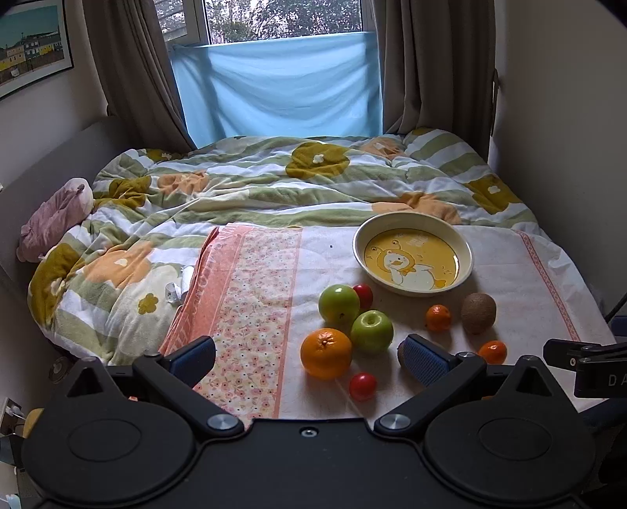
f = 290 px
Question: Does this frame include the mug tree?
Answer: no

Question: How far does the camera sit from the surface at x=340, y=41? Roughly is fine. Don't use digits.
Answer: one hundred twenty centimetres

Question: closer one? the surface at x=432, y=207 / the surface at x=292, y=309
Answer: the surface at x=292, y=309

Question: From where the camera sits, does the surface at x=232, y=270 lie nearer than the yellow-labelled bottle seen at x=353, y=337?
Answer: yellow-labelled bottle not found

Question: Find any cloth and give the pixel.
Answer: x=251, y=298

